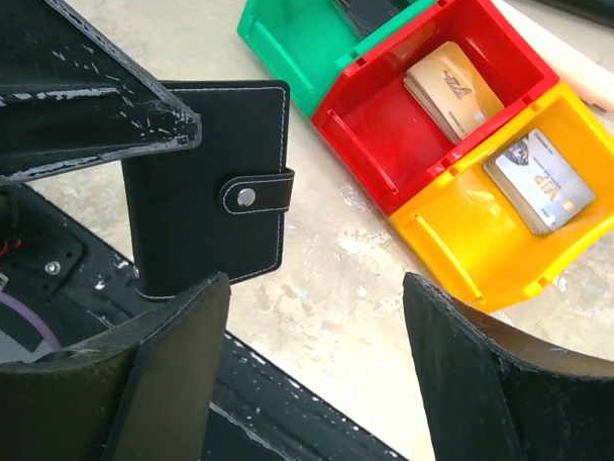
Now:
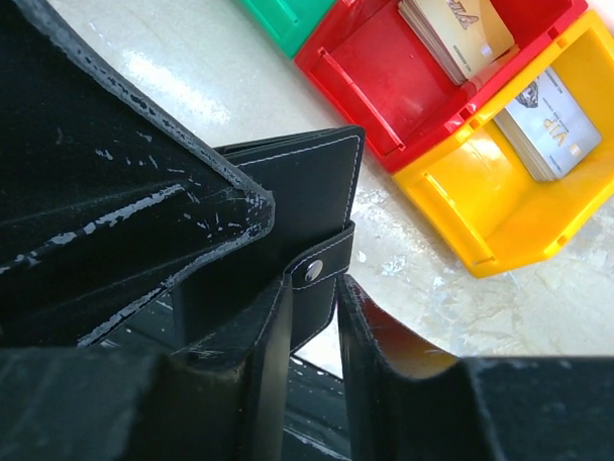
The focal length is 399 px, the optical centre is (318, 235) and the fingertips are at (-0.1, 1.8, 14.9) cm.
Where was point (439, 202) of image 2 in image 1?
[430, 242]
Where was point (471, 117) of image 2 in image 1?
[451, 165]
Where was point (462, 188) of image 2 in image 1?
[455, 234]
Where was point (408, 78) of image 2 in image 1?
[410, 138]
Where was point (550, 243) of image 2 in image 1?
[531, 283]
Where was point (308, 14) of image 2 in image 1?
[321, 84]
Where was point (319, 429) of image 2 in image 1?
[310, 457]
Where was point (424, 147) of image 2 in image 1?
[413, 190]
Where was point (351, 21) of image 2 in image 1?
[358, 91]
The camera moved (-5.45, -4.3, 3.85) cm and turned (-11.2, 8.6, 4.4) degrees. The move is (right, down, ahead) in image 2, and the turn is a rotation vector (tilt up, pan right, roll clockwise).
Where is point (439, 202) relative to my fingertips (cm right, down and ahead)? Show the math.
In image 1: (430, 242)
Lens distortion: small
Corrected for the turn = (430, 242) rotated by (11.2, -8.6, -4.4) degrees = (366, 158)
Parallax in x = 366 - 439 = -73 px
Pixels from centre = 366 - 318 = 48 px
Depth = (focal length * move right - pixels from centre * move ahead) / parallax = (399 * (-5.45) - 48 * 3.85) / (-73) = (-2174.55 - 184.8) / (-73) = -2359.35 / (-73) = 32.3 cm
Right of the camera = (x - centre x) * depth / focal length = (439 - 318) * 32.3 / 399 = 9.8 cm
Down from the camera = (y - centre y) * depth / focal length = (202 - 235) * 32.3 / 399 = -2.7 cm
From the fingertips = (right, down, depth) - fingertips = (9.8, -2.7, 32.3) - (-0.1, 1.8, 14.9) = (9.9, -4.5, 17.4) cm
If I closed now, would that point be between the fingertips? no
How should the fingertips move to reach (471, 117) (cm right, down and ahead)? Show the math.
In image 1: (451, 165)
Lens distortion: small
Corrected for the turn = (451, 165) rotated by (11.2, -8.6, -4.4) degrees = (384, 77)
Parallax in x = 384 - 471 = -87 px
Pixels from centre = 384 - 318 = 66 px
Depth = (focal length * move right - pixels from centre * move ahead) / parallax = (399 * (-5.45) - 66 * 3.85) / (-87) = (-2174.55 - 254.1) / (-87) = -2428.65 / (-87) = 27.9 cm
Right of the camera ≈ 10.8 cm
Down from the camera ≈ -8.3 cm
From the fingertips = (right, down, depth) - fingertips = (10.8, -8.3, 27.9) - (-0.1, 1.8, 14.9) = (10.9, -10.1, 13.0) cm
If I closed now, would that point be between the fingertips? no
